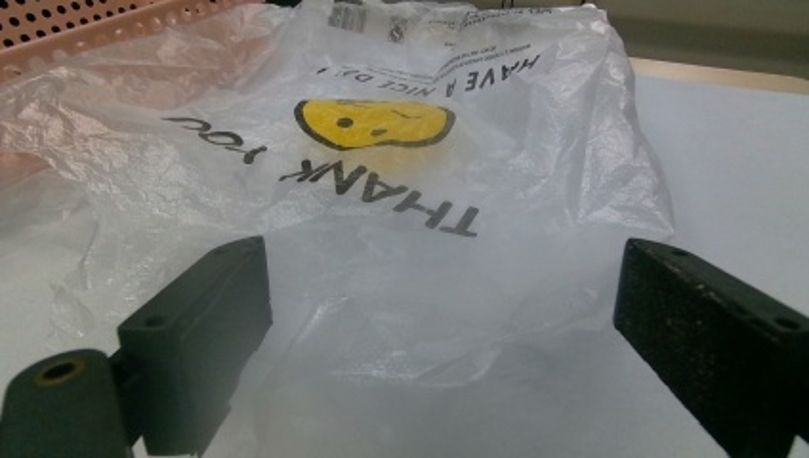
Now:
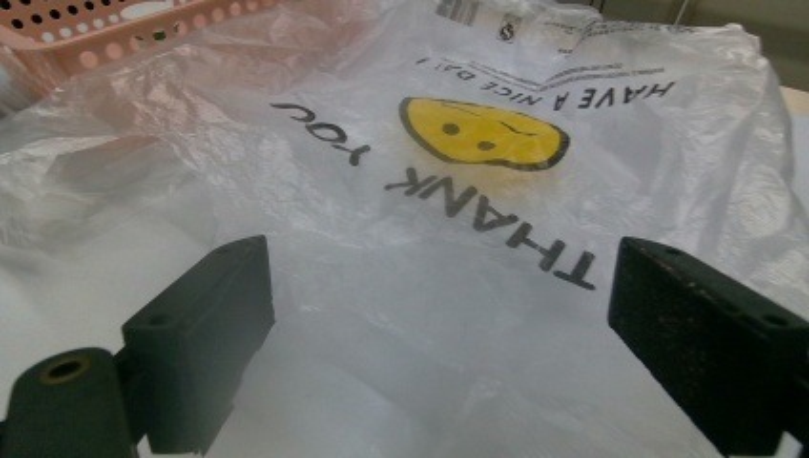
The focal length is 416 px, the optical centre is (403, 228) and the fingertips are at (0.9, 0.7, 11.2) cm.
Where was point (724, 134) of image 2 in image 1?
[579, 88]
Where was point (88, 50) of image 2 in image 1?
out of view
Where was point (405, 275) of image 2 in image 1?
[294, 249]
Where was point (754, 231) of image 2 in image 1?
[608, 164]
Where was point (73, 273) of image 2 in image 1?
out of view
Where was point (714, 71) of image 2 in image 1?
[568, 39]
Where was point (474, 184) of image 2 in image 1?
[364, 164]
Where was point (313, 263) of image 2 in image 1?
[199, 250]
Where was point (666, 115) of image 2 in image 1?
[534, 81]
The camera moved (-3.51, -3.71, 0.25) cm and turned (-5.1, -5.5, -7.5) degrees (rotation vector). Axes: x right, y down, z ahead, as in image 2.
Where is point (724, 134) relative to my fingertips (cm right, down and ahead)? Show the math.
In image 1: (579, 88)
Lens distortion: small
With the camera's turn undone = (579, 88) rotated by (5.1, 5.5, 7.5) degrees = (656, 67)
Disparity in x = 656 - 724 = -68 px
Pixels from centre = 656 - 403 = 253 px
Depth = (focal length × move right - pixels from centre × move ahead) / disparity = (416 × (-3.51) - 253 × 0.25) / (-68) = (-1460.16 - 63.25) / (-68) = -1523.41 / (-68) = 22.4 cm
Right of the camera = (x - centre x) × depth / focal length = (724 - 403) × 22.4 / 416 = 17.3 cm
Down from the camera = (y - centre y) × depth / focal length = (134 - 228) × 22.4 / 416 = -5.1 cm
From the fingertips = (right, down, depth) - fingertips = (17.3, -5.1, 22.4) - (0.9, 0.7, 11.2) = (16.4, -5.8, 11.2) cm
Is that point where the fingertips would close? no
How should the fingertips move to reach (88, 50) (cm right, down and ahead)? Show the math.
In image 1: out of view, so can't triangulate
Depth by eye ≈ 23.9 cm
Right of the camera ≈ -18.3 cm
Down from the camera ≈ -10.3 cm
From the fingertips = (right, down, depth) - fingertips = (-18.3, -10.3, 23.9) - (0.9, 0.7, 11.2) = (-19.2, -11.0, 12.7) cm
Is that point where the fingertips would close? no
